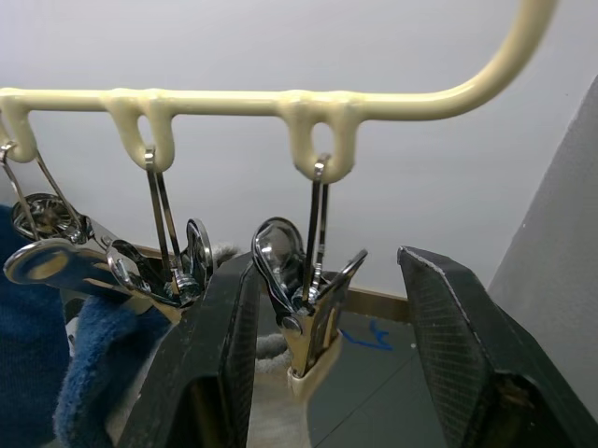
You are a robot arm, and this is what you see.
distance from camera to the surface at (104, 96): 12.1cm
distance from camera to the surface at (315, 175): 11.9cm
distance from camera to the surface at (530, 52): 9.0cm
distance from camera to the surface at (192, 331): 6.9cm
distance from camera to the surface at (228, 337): 6.7cm
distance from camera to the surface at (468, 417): 6.8cm
